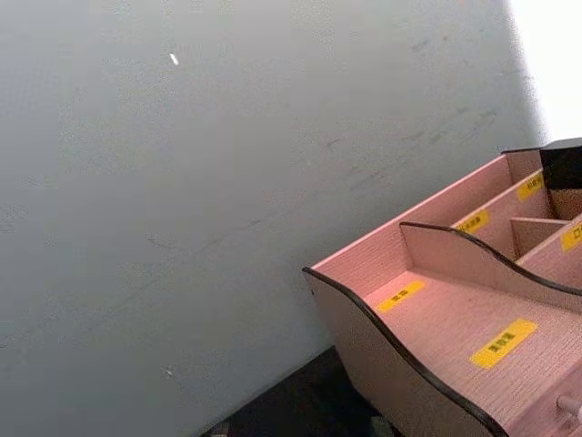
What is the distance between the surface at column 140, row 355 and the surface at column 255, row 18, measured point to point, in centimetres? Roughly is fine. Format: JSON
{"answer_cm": 36}
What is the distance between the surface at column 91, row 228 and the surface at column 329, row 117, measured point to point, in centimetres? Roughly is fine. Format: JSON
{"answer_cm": 27}
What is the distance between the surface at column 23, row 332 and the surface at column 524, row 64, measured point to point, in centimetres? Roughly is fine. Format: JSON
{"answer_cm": 66}
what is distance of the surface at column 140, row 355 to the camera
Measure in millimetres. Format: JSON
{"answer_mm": 373}
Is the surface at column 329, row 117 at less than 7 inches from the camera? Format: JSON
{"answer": false}
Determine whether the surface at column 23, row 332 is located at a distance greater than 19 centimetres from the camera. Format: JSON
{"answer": true}
